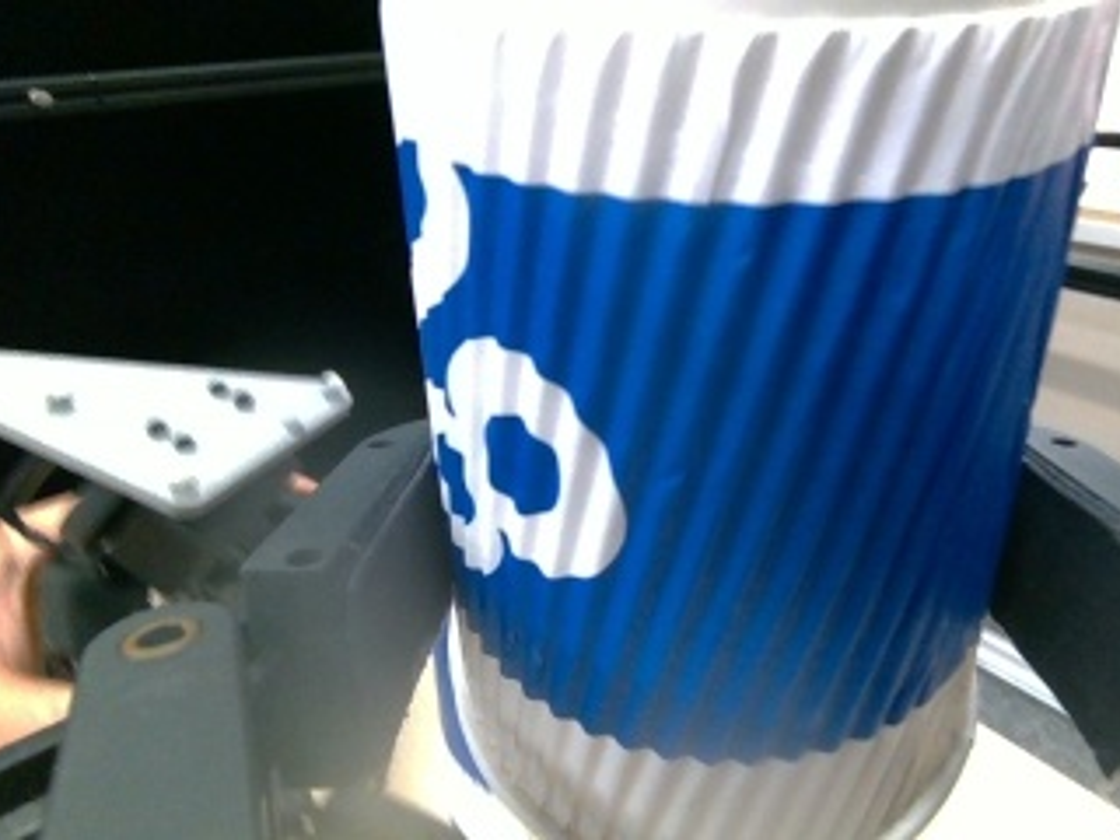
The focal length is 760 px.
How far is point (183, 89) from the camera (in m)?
0.86
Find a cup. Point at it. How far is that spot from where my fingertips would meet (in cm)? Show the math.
Where the fingertips would meet: pixel (703, 463), depth ≈ 11.2 cm
Cup: pixel (740, 194), depth ≈ 5.0 cm
Forward = object depth − fingertip depth = 5.0 − 11.2 = -6.2 cm
Right of the fingertips ≈ -0.2 cm
Down from the fingertips ≈ -2.1 cm
Total distance = √(forward² + right² + down²) = √((-6.2)² + (-0.2)² + (-2.1)²) = 6.5 cm
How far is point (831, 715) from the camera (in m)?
0.07
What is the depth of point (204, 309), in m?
0.95
